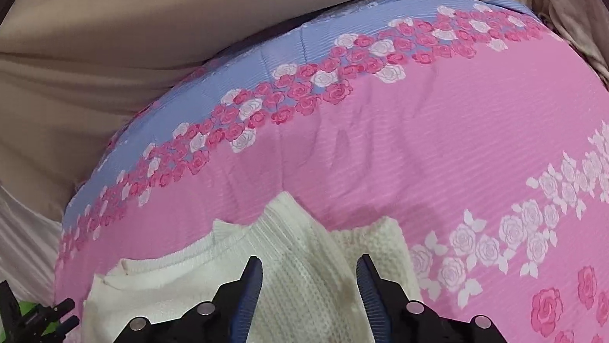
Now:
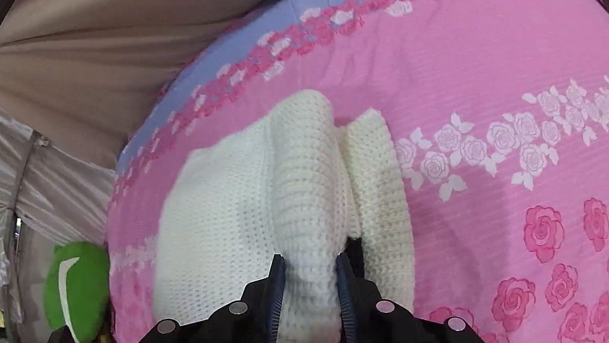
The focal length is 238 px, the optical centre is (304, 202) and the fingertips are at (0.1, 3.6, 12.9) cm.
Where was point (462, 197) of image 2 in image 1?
[478, 300]
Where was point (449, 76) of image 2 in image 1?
[458, 162]
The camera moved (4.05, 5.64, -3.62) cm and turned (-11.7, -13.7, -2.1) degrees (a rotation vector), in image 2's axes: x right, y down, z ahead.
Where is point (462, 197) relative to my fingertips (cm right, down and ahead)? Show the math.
In image 1: (478, 300)
Lens distortion: too large to triangulate
Estimated depth ≈ 14.3 cm
Right of the camera ≈ 11.3 cm
Down from the camera ≈ -0.4 cm
From the fingertips = (right, down, depth) - fingertips = (11.3, -0.4, 14.3) - (0.1, 3.6, 12.9) = (11.2, -4.0, 1.4) cm
Is that point where the fingertips would close? no
